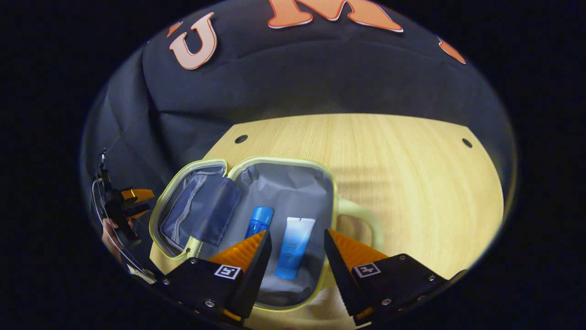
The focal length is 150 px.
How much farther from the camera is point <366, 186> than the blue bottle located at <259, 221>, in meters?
By about 0.036 m.
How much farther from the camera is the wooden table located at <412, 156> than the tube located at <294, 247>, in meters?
By about 0.086 m.
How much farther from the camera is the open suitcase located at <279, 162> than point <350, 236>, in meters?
By about 0.062 m.
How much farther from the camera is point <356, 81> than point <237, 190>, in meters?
By about 0.044 m.
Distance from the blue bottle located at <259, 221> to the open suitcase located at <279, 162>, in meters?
Approximately 0.126 m.
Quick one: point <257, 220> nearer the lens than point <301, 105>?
yes
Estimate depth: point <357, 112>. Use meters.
Maybe 0.418 m.
